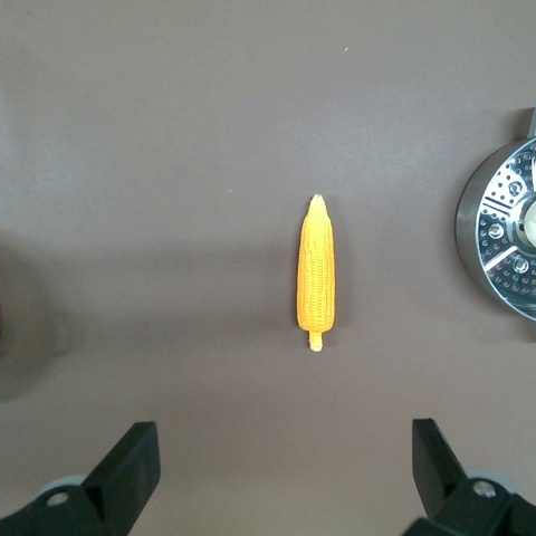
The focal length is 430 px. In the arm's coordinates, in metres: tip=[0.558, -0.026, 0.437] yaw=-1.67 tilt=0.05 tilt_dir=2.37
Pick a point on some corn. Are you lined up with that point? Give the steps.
Corn: at (316, 276)
Going straight down, the gripper lands at: (313, 269)
Error right in the picture ≈ 0.004 m
Error up in the picture ≈ -0.008 m
Picture right, in the arm's axes = (cos(yaw), sin(yaw)) = (cos(-1.67), sin(-1.67)) = (-0.099, -0.995)
Picture up, in the arm's axes = (-sin(yaw), cos(yaw)) = (0.995, -0.099)
Move = error right × picture right + error up × picture up = 0.004 × (-0.099, -0.995) + (-0.008) × (0.995, -0.099) = (-0.008, -0.003) m
Target = tip + move = (0.558, -0.026) + (-0.008, -0.003) = (0.550, -0.029) m
Distance to move = √((-0.008)² + (-0.003)²) = 0.009 m
Lined up (within 0.02 m)? 0.009 < 0.02, so yes
